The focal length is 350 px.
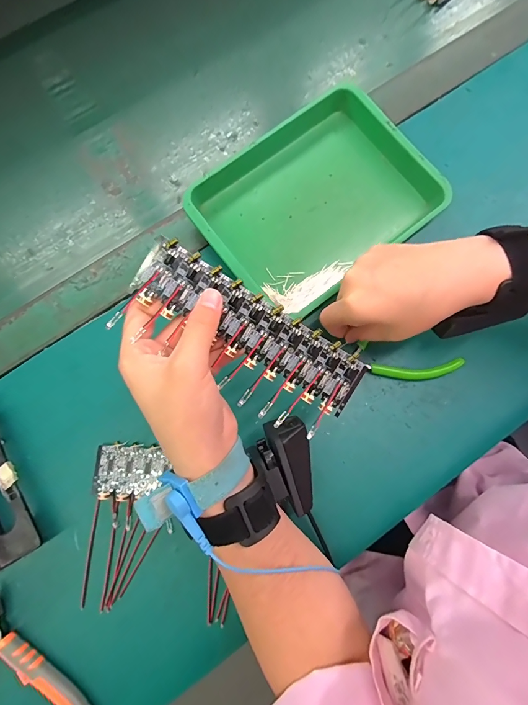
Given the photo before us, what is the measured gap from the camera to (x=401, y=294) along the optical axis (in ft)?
0.809

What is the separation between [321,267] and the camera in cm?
34.2

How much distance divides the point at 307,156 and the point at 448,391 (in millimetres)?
268

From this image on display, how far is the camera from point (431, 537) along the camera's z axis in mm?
242

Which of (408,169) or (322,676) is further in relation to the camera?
(408,169)

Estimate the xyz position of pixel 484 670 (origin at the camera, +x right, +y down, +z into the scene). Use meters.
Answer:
(0.103, 0.148, 0.164)

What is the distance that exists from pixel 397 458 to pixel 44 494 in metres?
0.308

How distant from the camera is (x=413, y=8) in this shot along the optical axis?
0.411m

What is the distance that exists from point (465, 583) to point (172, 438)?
0.613 feet

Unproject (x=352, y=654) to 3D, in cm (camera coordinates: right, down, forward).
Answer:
(6.0, 20.2, 23.6)

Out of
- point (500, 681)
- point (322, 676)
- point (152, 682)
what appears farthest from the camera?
point (152, 682)

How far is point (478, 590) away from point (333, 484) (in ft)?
0.410

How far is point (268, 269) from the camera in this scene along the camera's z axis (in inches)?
13.40

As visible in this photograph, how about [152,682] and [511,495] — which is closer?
[511,495]

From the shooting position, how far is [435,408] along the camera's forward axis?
12.65 inches

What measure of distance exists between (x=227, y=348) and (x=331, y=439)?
14.1 cm

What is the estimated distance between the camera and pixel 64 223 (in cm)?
36.3

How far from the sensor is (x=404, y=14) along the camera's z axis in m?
0.410

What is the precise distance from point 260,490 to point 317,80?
43.5 centimetres

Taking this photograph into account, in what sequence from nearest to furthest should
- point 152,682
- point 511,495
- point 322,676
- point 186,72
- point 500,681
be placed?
point 500,681
point 322,676
point 511,495
point 152,682
point 186,72

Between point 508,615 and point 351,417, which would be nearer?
point 508,615

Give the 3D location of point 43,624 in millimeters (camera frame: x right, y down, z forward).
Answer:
(-183, 224, 292)

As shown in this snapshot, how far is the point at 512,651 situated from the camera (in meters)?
0.165
